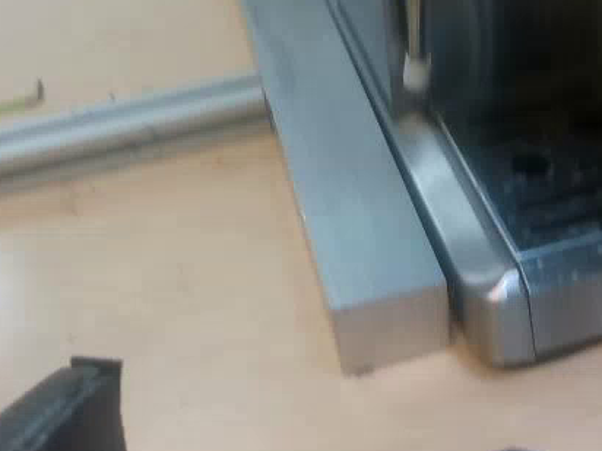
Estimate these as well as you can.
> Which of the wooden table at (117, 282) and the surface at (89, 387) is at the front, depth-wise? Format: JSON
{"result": "surface at (89, 387)"}
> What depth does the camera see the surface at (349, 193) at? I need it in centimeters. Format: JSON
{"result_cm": 41.1}
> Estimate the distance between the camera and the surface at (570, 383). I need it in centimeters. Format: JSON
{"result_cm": 38.3}
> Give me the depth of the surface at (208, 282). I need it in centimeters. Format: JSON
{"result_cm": 45.5}
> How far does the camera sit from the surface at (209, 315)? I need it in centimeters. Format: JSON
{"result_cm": 43.9}
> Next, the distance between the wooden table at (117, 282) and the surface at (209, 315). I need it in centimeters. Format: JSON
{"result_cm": 5.7}
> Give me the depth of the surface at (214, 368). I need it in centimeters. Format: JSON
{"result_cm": 41.7}
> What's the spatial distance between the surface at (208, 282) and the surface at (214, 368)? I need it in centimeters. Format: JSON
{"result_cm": 5.4}
